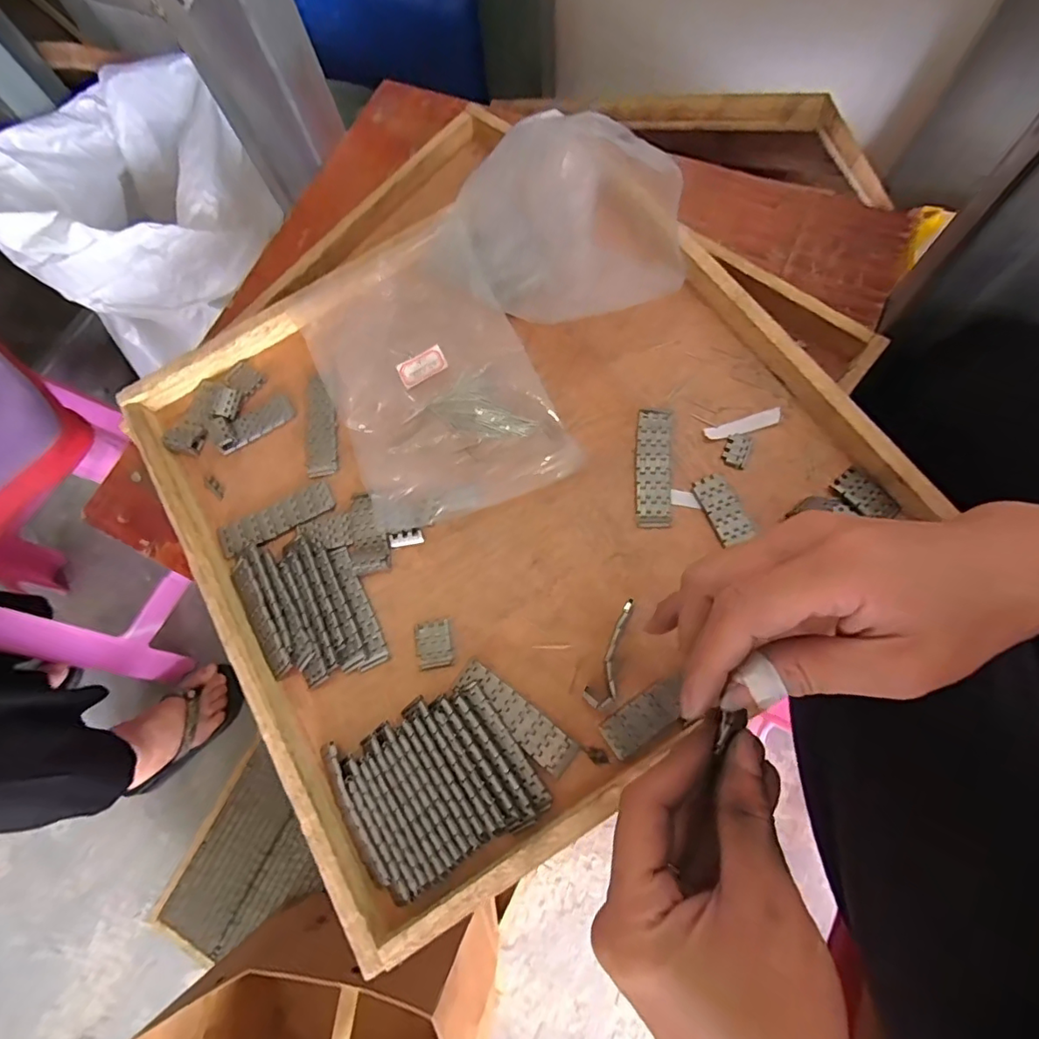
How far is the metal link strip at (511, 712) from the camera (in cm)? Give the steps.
Edges: (464, 670), (569, 764)
Physical size ≈ 8.2 cm
Size in pixels = √((569 − 464)² + (764 − 670)²) = 141 px
Focal length ≈ 540 px
Distance = focal length × physical size / size in pixels = 540 × 8.2 / 141 = 31.4 cm
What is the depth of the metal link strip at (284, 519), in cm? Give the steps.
Edges: (221, 546), (331, 491)
Physical size ≈ 8.3 cm
Size in pixels = √((331 − 221)² + (546 − 491)²) = 123 px
Distance = focal length × physical size / size in pixels = 540 × 8.3 / 123 = 36.4 cm
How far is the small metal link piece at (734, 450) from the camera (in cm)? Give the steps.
Edges: (744, 434), (732, 468)
Physical size ≈ 2.3 cm
Size in pixels = √((744 − 732)² + (468 − 434)²) = 36 px
Distance = focal length × physical size / size in pixels = 540 × 2.3 / 36 = 34.5 cm
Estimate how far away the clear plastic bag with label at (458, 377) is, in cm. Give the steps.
Edges: (363, 261), (490, 506)
Physical size ≈ 19.2 cm
Size in pixels = √((490 − 363)² + (506 − 261)²) = 276 px
Distance = focal length × physical size / size in pixels = 540 × 19.2 / 276 = 37.6 cm
